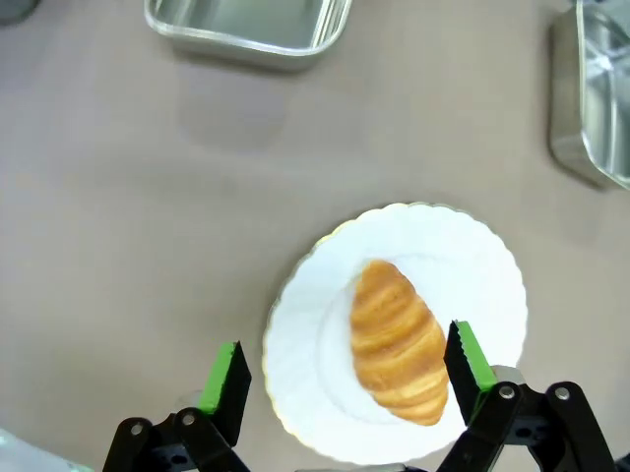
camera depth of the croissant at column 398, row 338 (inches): 9.0
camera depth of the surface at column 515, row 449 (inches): 12.6
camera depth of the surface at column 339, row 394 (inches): 10.3
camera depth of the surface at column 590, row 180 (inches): 11.3
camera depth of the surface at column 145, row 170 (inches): 9.0
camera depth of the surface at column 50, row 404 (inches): 9.3
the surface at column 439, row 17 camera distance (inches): 9.7
